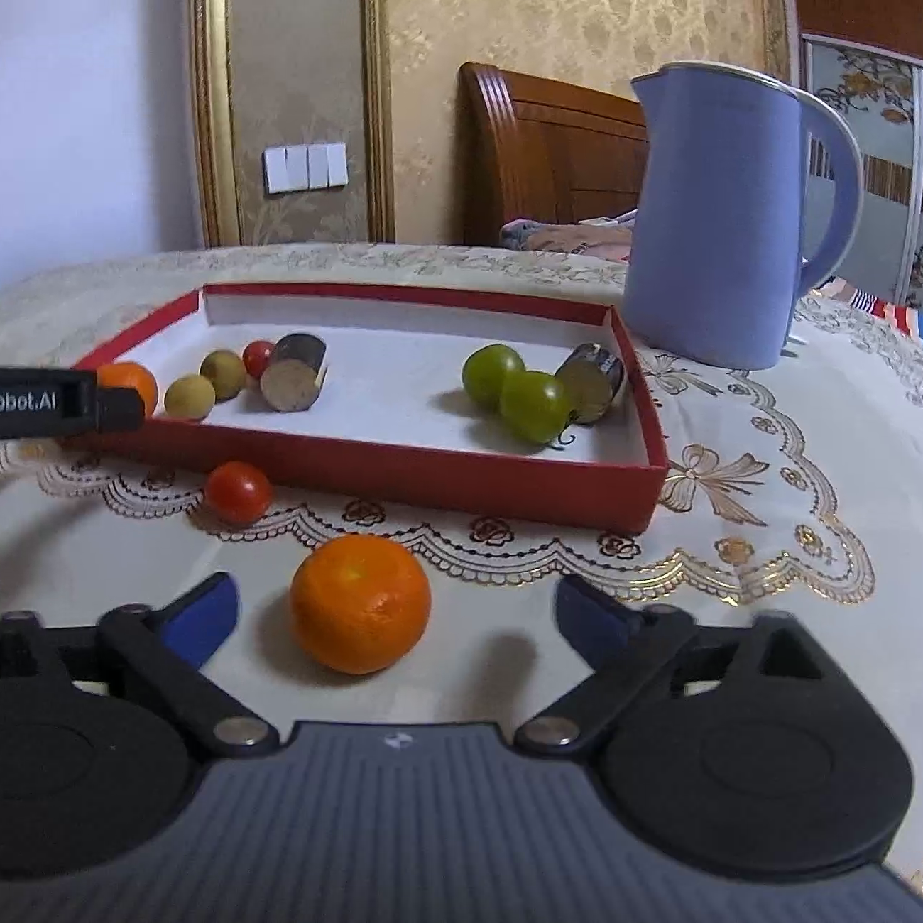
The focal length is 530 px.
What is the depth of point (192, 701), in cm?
6.2
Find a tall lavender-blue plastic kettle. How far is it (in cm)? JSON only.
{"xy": [716, 270], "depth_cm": 32.1}
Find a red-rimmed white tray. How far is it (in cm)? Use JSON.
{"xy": [393, 427], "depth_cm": 27.2}
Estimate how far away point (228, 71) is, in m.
0.77
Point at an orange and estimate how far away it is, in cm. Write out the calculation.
Position in the image: (361, 591)
Endpoints: (290, 604), (430, 604)
Apparent span = 430 - 290 = 140 px
True span ~ 3.6 cm
Depth = focal length * true span / apparent span = 530 * 3.6 / 140 = 13.6 cm
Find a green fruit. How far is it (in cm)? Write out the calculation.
Position in the image: (488, 366)
Endpoints: (471, 399), (508, 346)
Apparent span = sqrt((508 - 471)**2 + (399 - 346)**2) = 65 px
True span ~ 3.4 cm
Depth = focal length * true span / apparent span = 530 * 3.4 / 65 = 27.7 cm
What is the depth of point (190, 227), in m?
0.98
